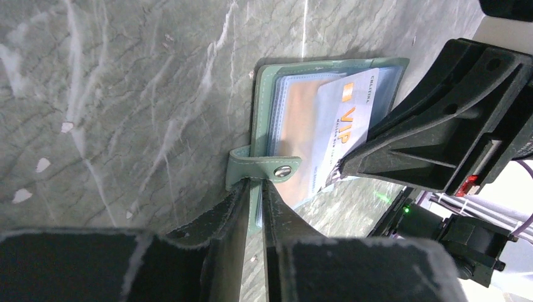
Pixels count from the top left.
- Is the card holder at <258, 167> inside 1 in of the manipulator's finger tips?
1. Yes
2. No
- 1.
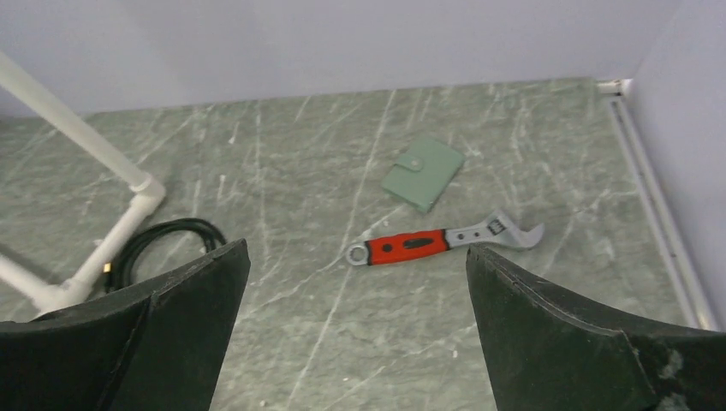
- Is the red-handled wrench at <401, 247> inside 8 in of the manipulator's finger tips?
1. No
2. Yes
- 1.
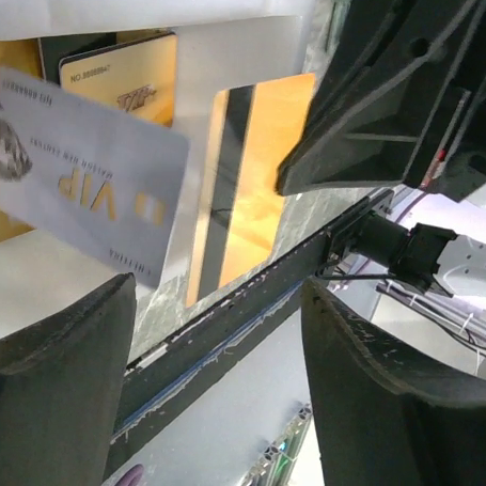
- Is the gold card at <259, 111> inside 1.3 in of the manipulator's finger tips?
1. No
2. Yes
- 1.
